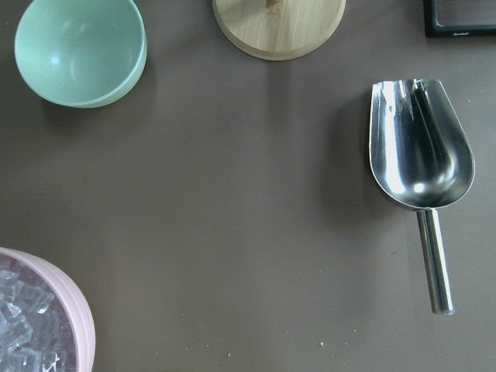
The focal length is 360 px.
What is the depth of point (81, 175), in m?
0.404
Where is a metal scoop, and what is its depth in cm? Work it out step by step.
Position in the image: (421, 148)
Endpoints: (400, 204), (475, 173)
Size in pixels = √((475 - 400)² + (204 - 173)²) = 81 px
True size ≈ 7.4 cm
Distance from the camera = focal length · true size / size in pixels = 360 · 7.4 / 81 = 32.9 cm
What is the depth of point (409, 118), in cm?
37.0
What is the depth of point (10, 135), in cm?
41.3
